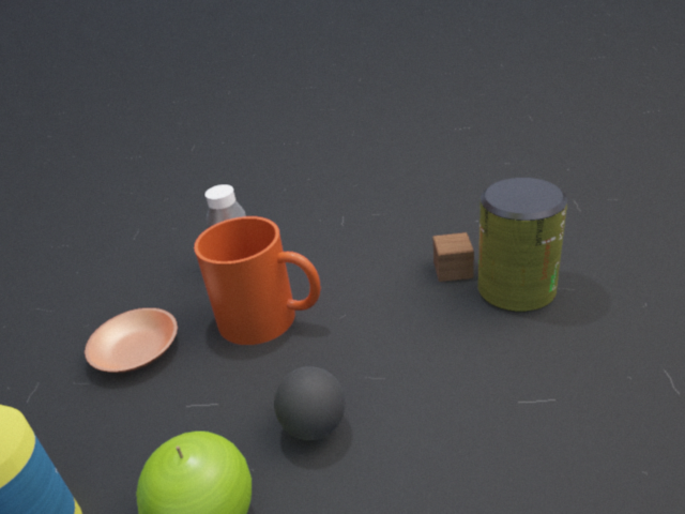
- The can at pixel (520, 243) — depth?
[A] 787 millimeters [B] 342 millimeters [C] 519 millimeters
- [C] 519 millimeters
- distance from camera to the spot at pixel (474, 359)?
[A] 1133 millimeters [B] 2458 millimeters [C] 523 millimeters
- [C] 523 millimeters
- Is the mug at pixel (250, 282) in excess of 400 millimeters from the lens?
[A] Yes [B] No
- [A] Yes
